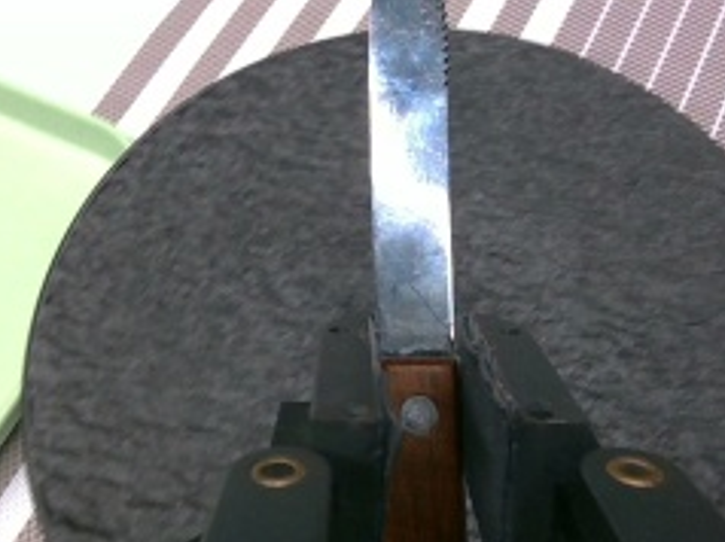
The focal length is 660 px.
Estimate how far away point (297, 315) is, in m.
0.191
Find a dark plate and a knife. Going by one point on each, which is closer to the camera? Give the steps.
Dark plate: at (223, 269), depth ≈ 19.4 cm
Knife: at (409, 193), depth ≈ 9.9 cm
Depths: 9.9 < 19.4
Answer: knife
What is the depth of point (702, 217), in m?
0.186
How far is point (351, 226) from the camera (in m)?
0.201
